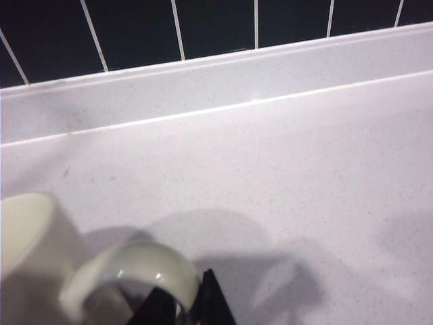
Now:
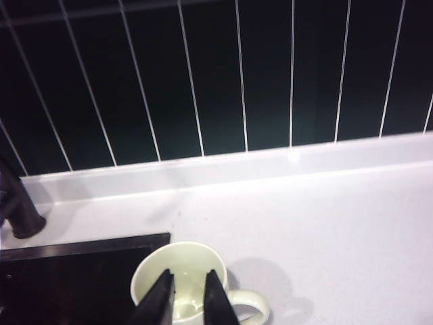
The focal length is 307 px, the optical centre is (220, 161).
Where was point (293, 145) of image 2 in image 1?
[261, 45]
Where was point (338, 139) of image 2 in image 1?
[332, 34]
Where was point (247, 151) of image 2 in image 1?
[184, 59]
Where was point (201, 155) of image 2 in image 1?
[103, 69]
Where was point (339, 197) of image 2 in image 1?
[338, 126]
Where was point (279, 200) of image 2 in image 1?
[240, 138]
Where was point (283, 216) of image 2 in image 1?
[248, 163]
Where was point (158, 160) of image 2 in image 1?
[24, 81]
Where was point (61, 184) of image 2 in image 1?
out of view
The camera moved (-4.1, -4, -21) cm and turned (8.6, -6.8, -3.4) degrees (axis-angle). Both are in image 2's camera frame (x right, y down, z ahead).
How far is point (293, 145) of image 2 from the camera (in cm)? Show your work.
Match in image 1: (261, 45)
Lens distortion: small
Without the rotation = (261, 45) rotated by (-8.6, 6.8, 3.4) degrees = (302, 97)
Shift in y = 97 - 145 = -48 px
Pixels from centre = 97 - 161 = -64 px
Depth = (focal length × move down - pixels from centre × move ahead) / shift = (307 × (-4) - (-64) × (-21)) / (-48) = (-1228 - 1344) / (-48) = -2572 / (-48) = 53.6 cm
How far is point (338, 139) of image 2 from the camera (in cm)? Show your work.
Match in image 1: (332, 34)
Lens distortion: small
Without the rotation = (332, 34) rotated by (-8.6, 6.8, 3.4) degrees = (375, 88)
Shift in y = 88 - 139 = -51 px
Pixels from centre = 88 - 161 = -73 px
Depth = (focal length × move down - pixels from centre × move ahead) / shift = (307 × (-4) - (-73) × (-21)) / (-51) = (-1228 - 1533) / (-51) = -2761 / (-51) = 54.1 cm
